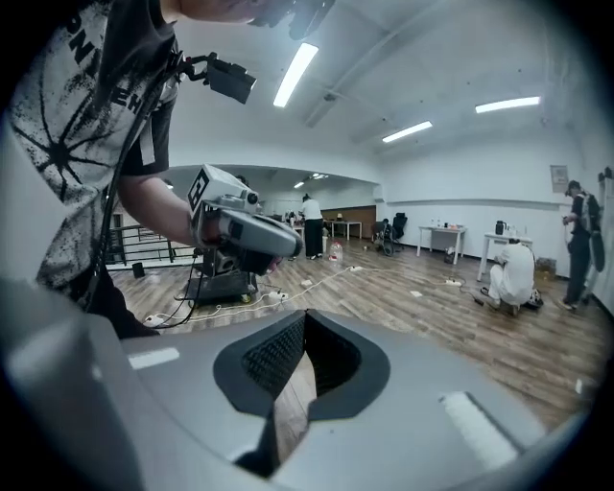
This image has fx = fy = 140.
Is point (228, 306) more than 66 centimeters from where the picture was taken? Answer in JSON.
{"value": true}
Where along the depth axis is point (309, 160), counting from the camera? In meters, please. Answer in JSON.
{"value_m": 3.357}
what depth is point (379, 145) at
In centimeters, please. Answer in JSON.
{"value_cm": 406.5}
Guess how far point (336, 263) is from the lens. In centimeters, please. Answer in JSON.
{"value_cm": 275.9}
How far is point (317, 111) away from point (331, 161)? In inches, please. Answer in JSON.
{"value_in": 51.6}
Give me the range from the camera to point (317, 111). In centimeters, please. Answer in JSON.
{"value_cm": 267.0}
